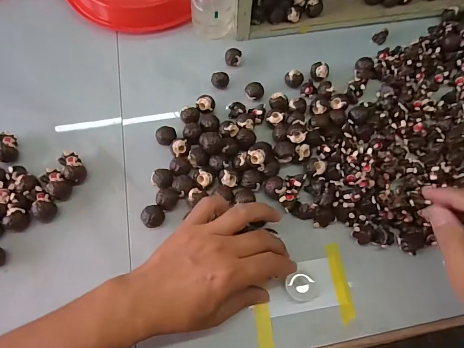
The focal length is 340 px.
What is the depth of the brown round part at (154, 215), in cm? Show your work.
Edge pixels: (140, 216), (165, 216)
Actual size ≈ 2.8 cm
Apparent size = 165 - 140 = 25 px
Depth = focal length · actual size / apparent size = 340 · 2.8 / 25 = 38.1 cm
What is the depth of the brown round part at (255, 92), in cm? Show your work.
Edge pixels: (244, 90), (264, 90)
Actual size ≈ 2.8 cm
Apparent size = 264 - 244 = 20 px
Depth = focal length · actual size / apparent size = 340 · 2.8 / 20 = 47.6 cm
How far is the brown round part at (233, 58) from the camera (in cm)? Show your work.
Edge pixels: (233, 47), (233, 66)
Actual size ≈ 2.8 cm
Apparent size = 66 - 47 = 19 px
Depth = focal length · actual size / apparent size = 340 · 2.8 / 19 = 50.1 cm
